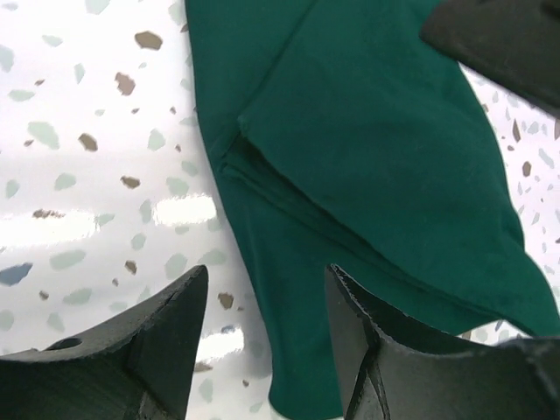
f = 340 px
the spot at pixel (x=506, y=218) depth	29.1 cm
straight-line distance the spot at pixel (x=359, y=32) to the spot at pixel (x=506, y=218)	21.1 cm
Distance (the spot at pixel (x=206, y=41), the spot at pixel (x=160, y=37))	3.4 cm
the spot at pixel (x=0, y=226) distance to camera	21.3 cm
distance camera to the spot at pixel (x=216, y=34)	26.7 cm
